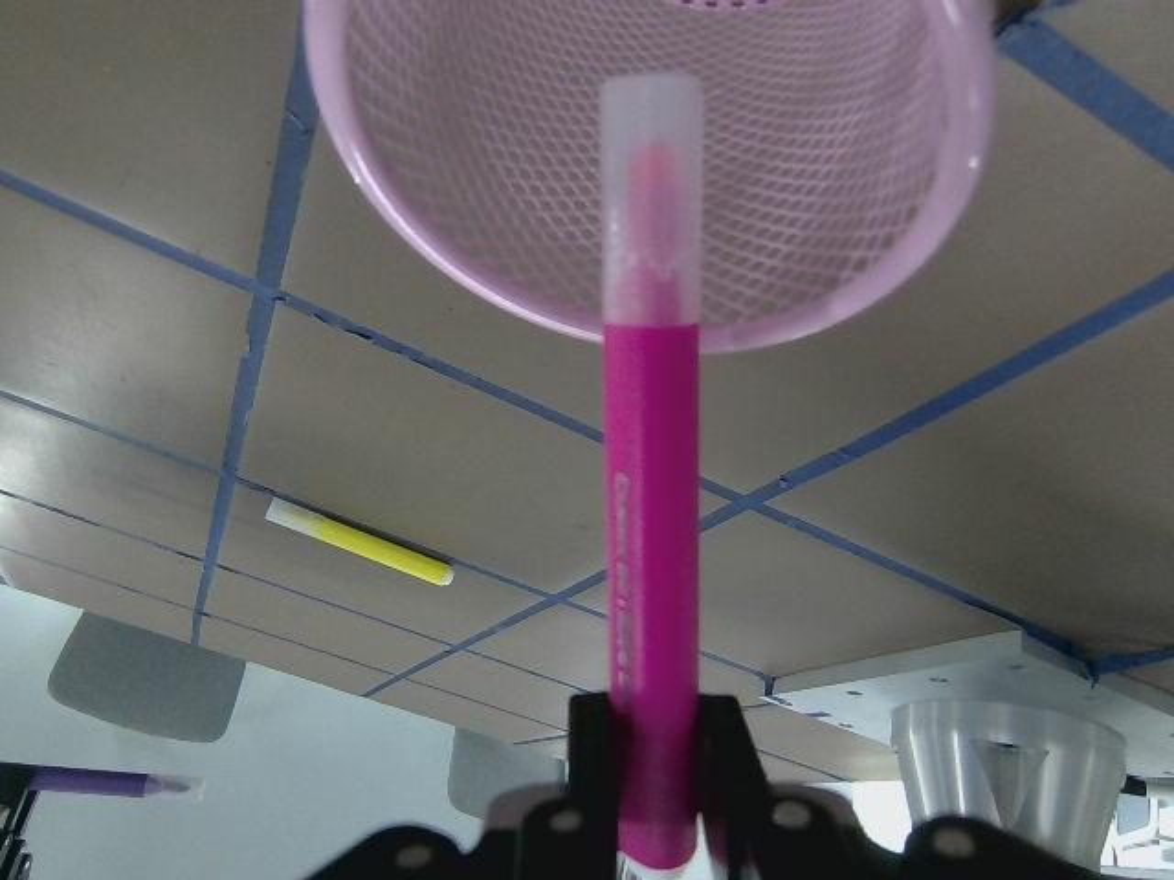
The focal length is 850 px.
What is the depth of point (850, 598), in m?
0.50
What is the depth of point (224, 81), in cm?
25.1
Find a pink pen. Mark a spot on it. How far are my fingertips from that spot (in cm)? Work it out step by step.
Where the fingertips would meet: pixel (654, 749), depth ≈ 16.0 cm
Pink pen: pixel (650, 109), depth ≈ 12.1 cm
Ahead = object depth - fingertip depth = 12.1 - 16.0 = -3.9 cm
Right of the fingertips ≈ -0.4 cm
Down from the fingertips ≈ -10.5 cm
Total distance = sqrt(ahead^2 + right^2 + down^2) = sqrt((-3.9)^2 + (-0.4)^2 + (-10.5)^2) = 11.2 cm
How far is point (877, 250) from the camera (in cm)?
13.0
